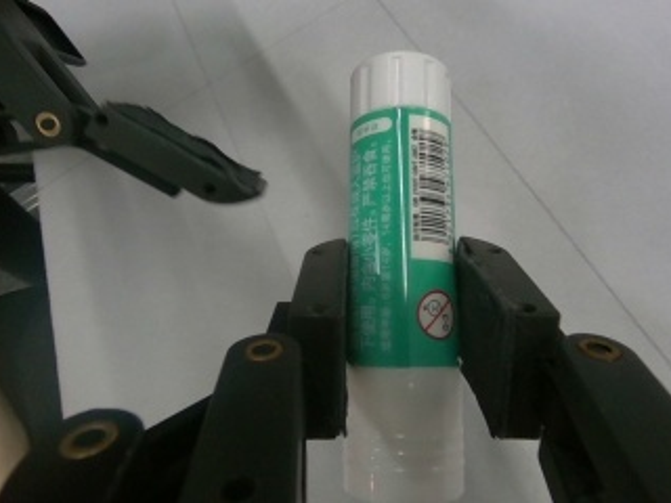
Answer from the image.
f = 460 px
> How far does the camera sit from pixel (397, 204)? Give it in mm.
Around 82 mm
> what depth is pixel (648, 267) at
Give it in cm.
Around 13.5 cm
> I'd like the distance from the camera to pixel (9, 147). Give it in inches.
Around 4.5 in
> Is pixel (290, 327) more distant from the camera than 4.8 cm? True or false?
True
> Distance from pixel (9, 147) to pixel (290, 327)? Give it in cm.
Around 9.0 cm
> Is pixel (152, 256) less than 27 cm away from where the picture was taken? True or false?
True
